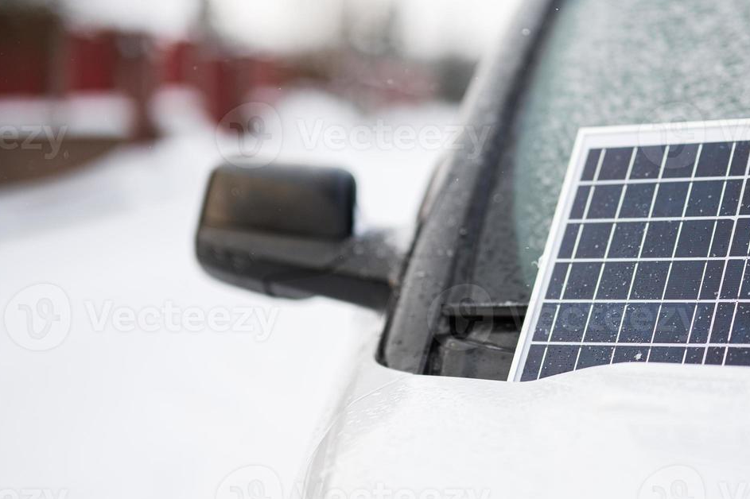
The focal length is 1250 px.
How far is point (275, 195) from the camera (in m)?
1.401
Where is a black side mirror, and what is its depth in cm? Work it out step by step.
Location: (293, 235)
Edge pixels: (204, 204), (396, 270)
Span in the image = sqrt((396 - 204)**2 + (270 - 204)**2) = 203 px
Physical span ~ 23.1 cm
Distance from the camera = focal length * physical span / span in the image = 1250 * 23.1 / 203 = 142.2 cm
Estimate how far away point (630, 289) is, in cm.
115.8
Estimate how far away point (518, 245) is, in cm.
131.6
